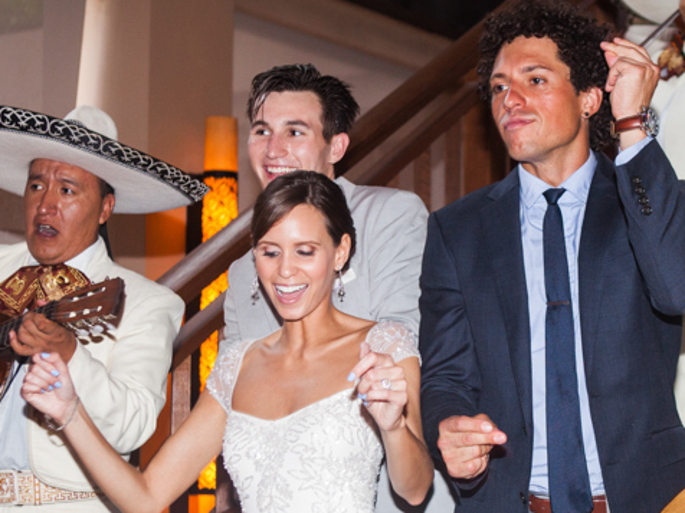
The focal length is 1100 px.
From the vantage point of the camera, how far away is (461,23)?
20.0ft

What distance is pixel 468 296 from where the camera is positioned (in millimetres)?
1994

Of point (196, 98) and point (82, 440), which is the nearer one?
point (82, 440)

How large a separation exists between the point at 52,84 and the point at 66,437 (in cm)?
314

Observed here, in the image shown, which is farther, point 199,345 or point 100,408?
point 199,345

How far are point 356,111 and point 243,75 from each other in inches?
114

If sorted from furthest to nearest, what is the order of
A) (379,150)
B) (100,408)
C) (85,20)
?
(379,150)
(85,20)
(100,408)

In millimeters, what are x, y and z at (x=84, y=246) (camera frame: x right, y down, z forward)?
(-634, -24, 2836)

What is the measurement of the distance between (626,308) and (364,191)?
2.98ft

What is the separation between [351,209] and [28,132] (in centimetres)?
82

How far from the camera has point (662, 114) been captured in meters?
3.21

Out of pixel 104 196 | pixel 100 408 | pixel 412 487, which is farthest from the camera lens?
pixel 104 196

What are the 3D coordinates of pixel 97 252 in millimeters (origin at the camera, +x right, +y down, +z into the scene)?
(-602, -9, 2831)

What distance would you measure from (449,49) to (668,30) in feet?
2.30

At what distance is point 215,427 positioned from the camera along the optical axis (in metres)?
2.23

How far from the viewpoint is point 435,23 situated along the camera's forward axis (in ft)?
19.9

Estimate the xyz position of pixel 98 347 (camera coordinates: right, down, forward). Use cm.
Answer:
(-56, 21, 266)

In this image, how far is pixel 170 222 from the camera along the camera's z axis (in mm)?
5171

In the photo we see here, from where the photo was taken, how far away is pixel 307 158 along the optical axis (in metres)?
2.61

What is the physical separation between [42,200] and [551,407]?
1.52 m

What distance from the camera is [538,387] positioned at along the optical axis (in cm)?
191

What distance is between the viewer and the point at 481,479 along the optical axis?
182cm

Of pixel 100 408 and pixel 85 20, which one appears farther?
pixel 85 20
